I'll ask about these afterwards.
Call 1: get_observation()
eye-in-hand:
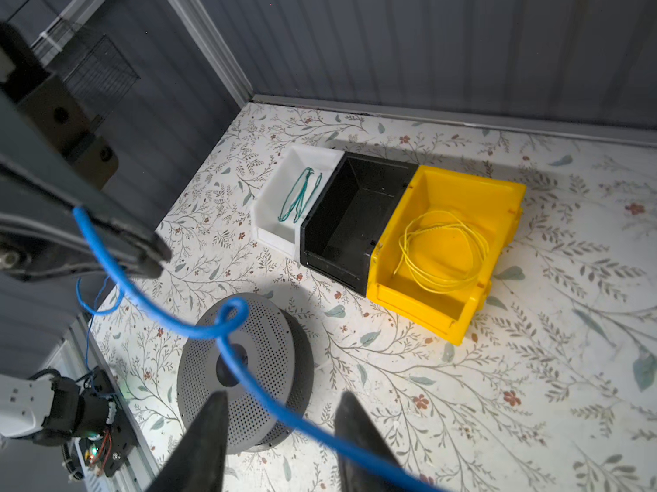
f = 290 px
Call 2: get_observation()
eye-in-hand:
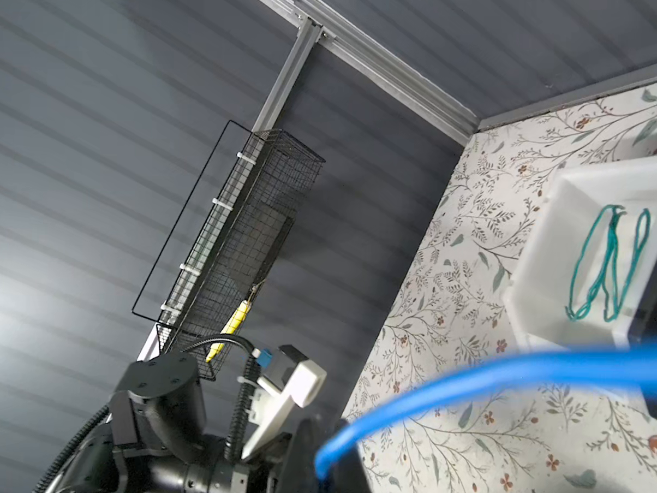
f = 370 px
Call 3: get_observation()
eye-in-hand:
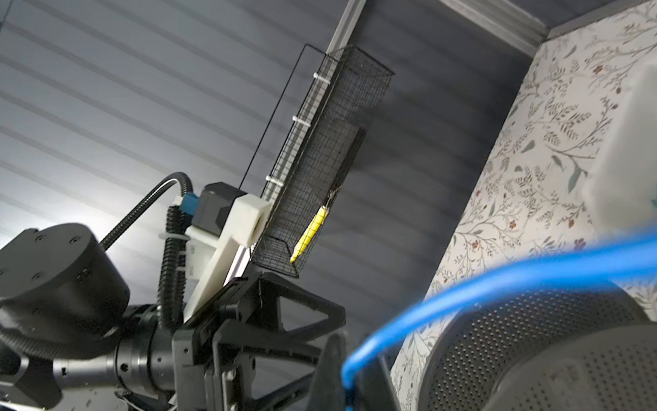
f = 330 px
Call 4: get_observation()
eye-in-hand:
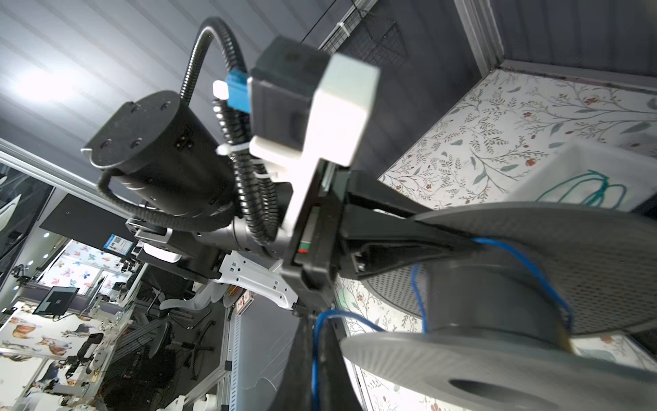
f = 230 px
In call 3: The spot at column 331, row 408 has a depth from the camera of 7.1 cm.
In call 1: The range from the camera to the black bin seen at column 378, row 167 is 46.3 cm.
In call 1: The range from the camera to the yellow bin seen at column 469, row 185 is 39.5 cm.
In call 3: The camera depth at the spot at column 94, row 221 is 70.2 cm.
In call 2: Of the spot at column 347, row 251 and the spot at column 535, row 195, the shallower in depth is the spot at column 535, row 195.
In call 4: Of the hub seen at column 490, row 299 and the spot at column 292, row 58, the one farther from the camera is the hub seen at column 490, row 299.
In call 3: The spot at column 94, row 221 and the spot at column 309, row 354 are 65.1 cm apart.
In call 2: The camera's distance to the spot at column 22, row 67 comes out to 58.0 cm.
